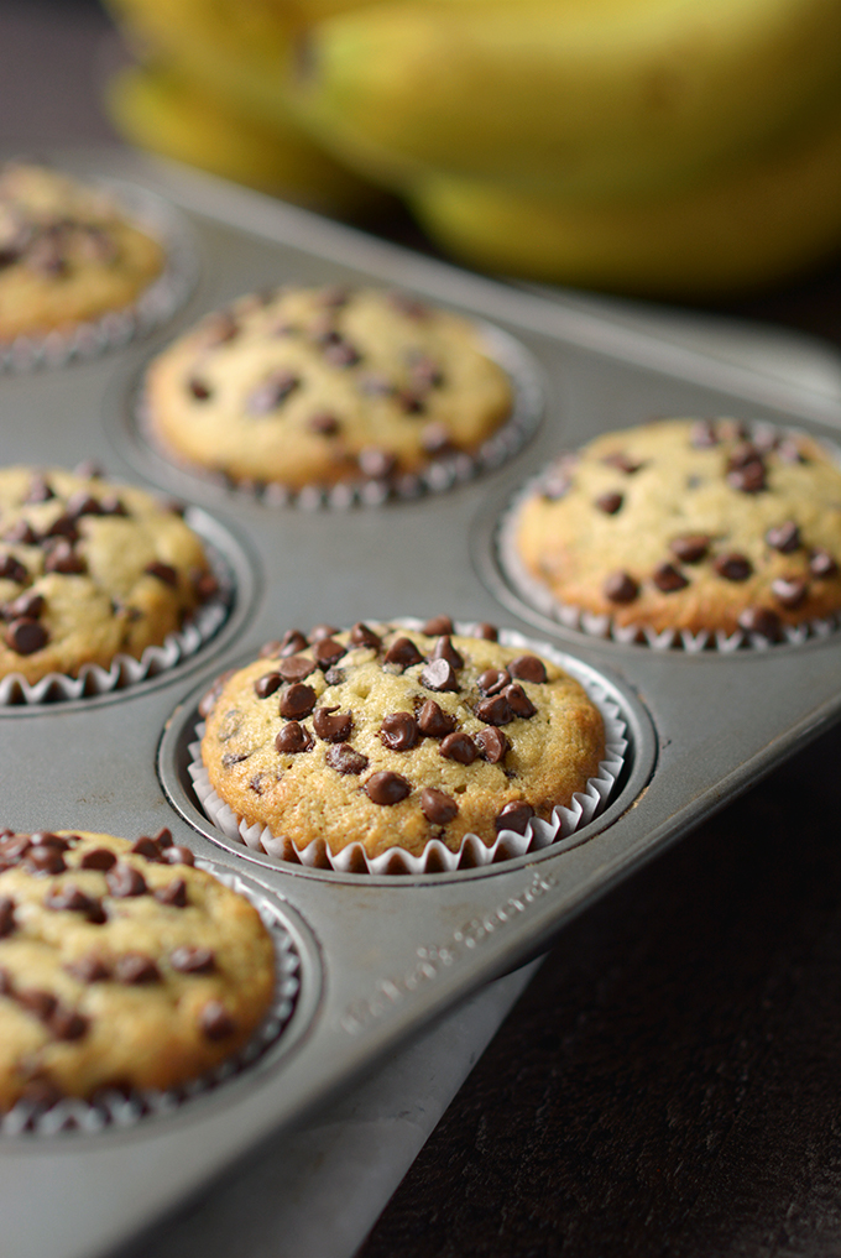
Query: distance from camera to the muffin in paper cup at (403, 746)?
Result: About 0.282 m.
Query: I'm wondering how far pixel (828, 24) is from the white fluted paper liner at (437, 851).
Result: 0.201 m or so.
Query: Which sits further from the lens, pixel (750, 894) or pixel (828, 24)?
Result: Pixel (828, 24) lies farther out.
